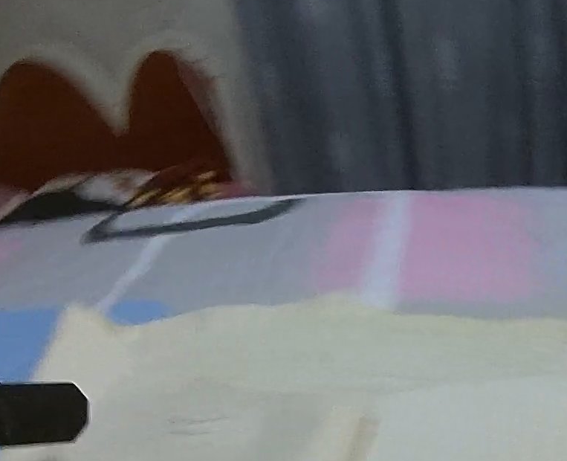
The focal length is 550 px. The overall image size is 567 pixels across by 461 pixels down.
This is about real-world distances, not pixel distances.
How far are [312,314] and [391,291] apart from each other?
55 millimetres

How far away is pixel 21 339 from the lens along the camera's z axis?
42.9 centimetres

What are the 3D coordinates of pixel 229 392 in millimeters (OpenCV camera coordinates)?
(-31, 88, 295)

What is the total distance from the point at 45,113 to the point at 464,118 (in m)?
1.279

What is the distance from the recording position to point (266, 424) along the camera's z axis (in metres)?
0.265

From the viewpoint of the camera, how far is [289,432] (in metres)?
0.256

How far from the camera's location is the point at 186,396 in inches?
11.83

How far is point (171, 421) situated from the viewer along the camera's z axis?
0.284 metres

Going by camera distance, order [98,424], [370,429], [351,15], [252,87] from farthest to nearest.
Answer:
[252,87] → [351,15] → [98,424] → [370,429]

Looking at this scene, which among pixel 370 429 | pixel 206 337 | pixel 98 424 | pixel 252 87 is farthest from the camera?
pixel 252 87

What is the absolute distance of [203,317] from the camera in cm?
37.4

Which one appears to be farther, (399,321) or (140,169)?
(140,169)

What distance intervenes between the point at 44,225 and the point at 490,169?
1000 millimetres

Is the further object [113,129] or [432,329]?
[113,129]

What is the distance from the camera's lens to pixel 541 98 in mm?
1137

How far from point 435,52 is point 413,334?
3.406ft

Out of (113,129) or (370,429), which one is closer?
(370,429)

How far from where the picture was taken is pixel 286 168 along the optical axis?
4.727 feet

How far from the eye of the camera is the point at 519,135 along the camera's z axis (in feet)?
4.008

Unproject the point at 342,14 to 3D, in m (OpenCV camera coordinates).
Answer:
(0.118, -0.503, 1.205)

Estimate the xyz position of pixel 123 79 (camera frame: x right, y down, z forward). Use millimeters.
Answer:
(-473, -458, 1554)

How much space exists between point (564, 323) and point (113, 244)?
0.438 meters

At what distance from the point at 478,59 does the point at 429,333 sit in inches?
41.37
